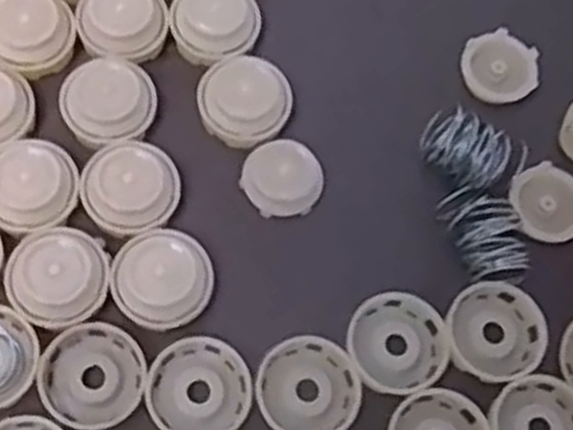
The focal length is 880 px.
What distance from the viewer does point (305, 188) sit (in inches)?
21.80

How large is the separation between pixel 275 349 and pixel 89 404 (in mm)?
113

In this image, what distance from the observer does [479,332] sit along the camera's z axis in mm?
549

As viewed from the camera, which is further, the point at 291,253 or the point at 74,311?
the point at 291,253

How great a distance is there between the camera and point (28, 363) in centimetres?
50.4

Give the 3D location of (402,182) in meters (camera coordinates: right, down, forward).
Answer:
(0.075, -0.021, 0.579)

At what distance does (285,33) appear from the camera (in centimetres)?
62.3

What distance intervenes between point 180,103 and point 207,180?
0.191 feet

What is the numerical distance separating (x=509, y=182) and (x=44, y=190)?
28.9cm

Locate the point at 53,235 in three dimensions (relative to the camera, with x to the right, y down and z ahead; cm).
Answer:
(-13.9, 1.2, 51.7)

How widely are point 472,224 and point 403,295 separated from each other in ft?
0.202

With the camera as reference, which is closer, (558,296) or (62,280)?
(62,280)

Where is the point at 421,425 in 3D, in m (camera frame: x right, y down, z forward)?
(0.080, 0.125, 0.522)

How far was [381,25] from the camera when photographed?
640mm

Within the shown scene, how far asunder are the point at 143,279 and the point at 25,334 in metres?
0.079

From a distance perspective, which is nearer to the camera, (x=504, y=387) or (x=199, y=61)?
(x=504, y=387)

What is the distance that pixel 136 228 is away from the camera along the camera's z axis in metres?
0.532

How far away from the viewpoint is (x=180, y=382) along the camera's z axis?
0.520 meters

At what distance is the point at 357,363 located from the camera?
53.3 cm

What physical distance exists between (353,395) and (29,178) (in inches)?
9.27

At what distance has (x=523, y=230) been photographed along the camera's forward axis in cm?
57.3
